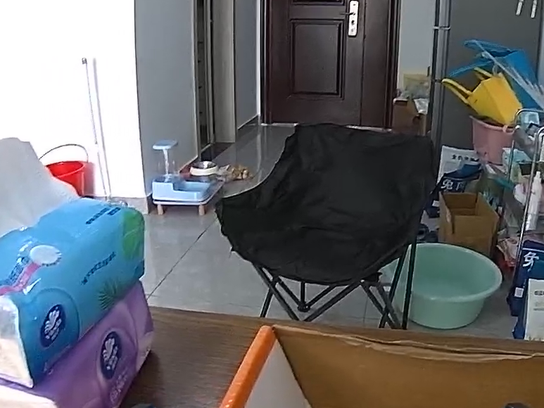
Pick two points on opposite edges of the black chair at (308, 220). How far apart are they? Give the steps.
Real span: about 54.6 cm
Edges: (215, 209), (419, 234)
Span in pixels = sqrt((419 - 215)^2 + (234 - 209)^2) = 206 px
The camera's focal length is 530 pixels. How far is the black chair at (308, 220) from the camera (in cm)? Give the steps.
Distance from the camera = focal length * real span / span in pixels = 530 * 54.6 / 206 = 140.5 cm
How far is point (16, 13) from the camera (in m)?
2.106
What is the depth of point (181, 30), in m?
2.717
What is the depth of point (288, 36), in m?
4.077
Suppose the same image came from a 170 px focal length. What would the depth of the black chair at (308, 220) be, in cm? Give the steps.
Distance from the camera = focal length * real span / span in pixels = 170 * 54.6 / 206 = 45.1 cm
